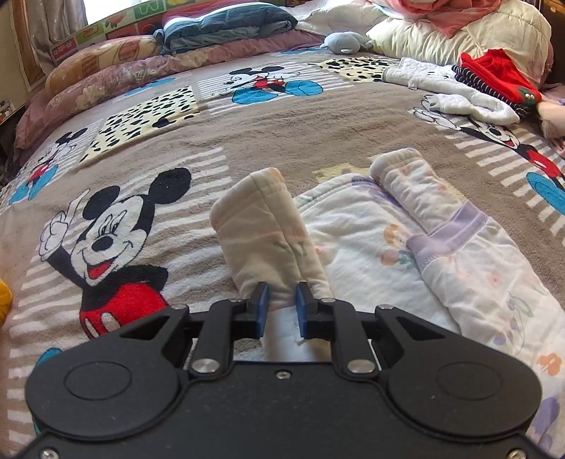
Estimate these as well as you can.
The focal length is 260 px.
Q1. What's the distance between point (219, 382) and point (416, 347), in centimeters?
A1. The distance of point (219, 382) from point (416, 347) is about 5.5 centimeters.

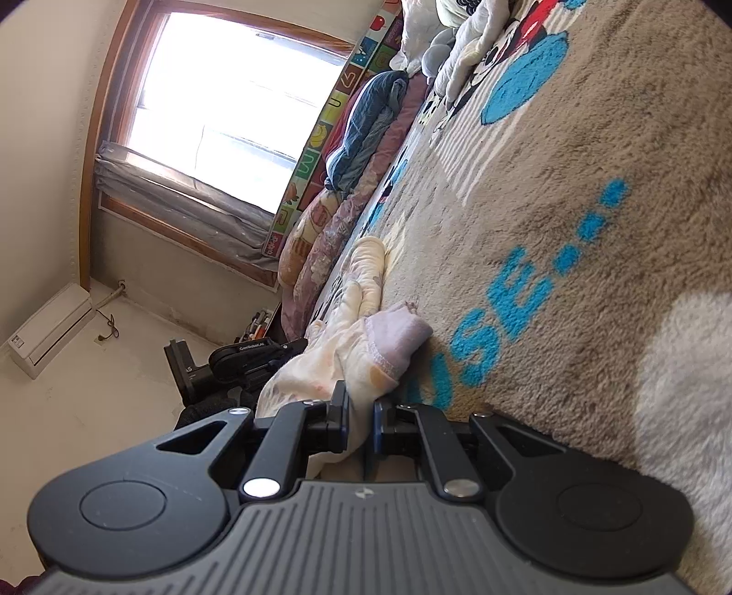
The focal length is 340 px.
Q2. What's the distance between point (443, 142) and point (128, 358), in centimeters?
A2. The distance of point (443, 142) from point (128, 358) is about 251.1 centimeters.

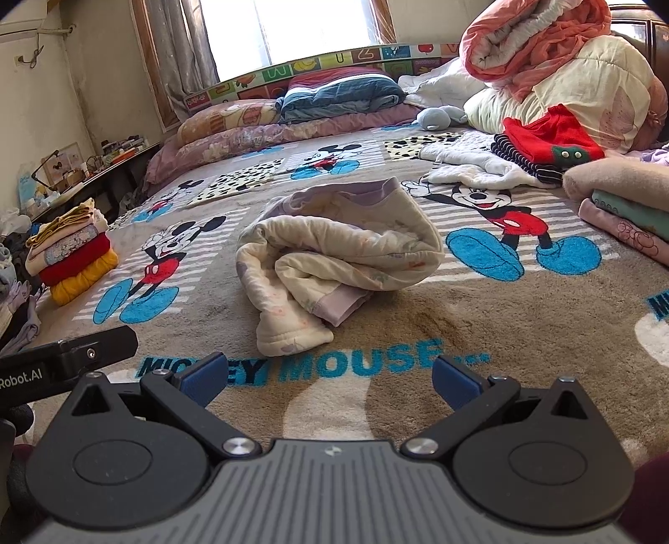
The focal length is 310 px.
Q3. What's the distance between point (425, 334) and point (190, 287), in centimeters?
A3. The distance of point (425, 334) from point (190, 287) is about 33.4 centimeters.

